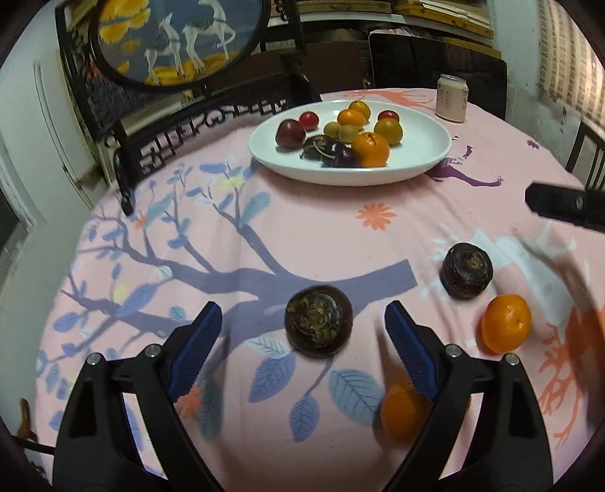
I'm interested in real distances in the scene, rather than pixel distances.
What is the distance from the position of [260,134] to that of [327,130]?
91mm

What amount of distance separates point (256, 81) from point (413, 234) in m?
0.36

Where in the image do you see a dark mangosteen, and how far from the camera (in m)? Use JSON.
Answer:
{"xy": [318, 321], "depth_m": 0.119}

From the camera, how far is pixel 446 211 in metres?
0.18

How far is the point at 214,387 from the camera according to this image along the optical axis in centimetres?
11.5

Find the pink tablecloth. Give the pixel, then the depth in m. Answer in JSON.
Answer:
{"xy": [303, 235], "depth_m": 0.189}

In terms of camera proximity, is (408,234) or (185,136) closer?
(408,234)

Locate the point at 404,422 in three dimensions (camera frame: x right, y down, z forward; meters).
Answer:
(0.045, 0.079, 0.070)

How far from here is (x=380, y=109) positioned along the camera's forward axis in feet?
1.07

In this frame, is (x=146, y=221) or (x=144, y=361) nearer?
(x=144, y=361)

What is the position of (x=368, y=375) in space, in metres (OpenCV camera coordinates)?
(0.038, 0.077, 0.112)

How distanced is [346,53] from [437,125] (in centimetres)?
92.7

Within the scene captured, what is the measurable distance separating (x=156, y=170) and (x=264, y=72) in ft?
2.78

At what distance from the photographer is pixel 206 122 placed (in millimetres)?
339

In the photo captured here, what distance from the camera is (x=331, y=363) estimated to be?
0.12 m

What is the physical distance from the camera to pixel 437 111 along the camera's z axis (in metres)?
0.35

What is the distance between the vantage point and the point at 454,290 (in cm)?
12.7

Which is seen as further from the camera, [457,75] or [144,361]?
[457,75]

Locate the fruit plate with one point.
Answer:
(416, 159)

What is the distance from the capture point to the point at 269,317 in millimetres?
146
